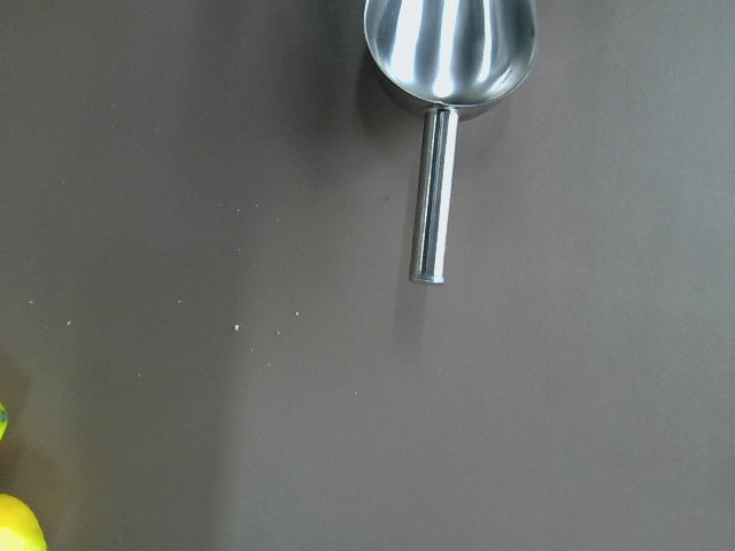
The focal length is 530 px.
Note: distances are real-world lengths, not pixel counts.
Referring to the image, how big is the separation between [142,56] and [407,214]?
183mm

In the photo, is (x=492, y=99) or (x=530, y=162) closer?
(x=492, y=99)

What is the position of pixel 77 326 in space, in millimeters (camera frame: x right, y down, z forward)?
(-173, 31, 315)

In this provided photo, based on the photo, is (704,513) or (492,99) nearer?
(492,99)

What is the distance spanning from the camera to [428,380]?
33.4cm

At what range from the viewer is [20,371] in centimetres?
31.3

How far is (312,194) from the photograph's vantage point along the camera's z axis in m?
0.33

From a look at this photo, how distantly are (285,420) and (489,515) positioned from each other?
0.14 m

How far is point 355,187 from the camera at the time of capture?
327 millimetres

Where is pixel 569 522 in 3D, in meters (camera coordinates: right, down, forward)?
(0.130, 0.162, 0.343)

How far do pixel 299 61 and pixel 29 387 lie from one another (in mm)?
253

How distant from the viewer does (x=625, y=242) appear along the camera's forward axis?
0.34 metres

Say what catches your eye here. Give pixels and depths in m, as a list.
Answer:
- metal scoop (450,46): 0.310 m

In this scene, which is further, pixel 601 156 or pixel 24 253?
pixel 601 156

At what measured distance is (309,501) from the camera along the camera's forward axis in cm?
32.9

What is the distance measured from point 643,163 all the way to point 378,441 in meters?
0.25

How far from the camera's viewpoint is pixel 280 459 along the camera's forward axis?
1.072 feet

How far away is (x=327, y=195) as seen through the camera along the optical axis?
0.33 m
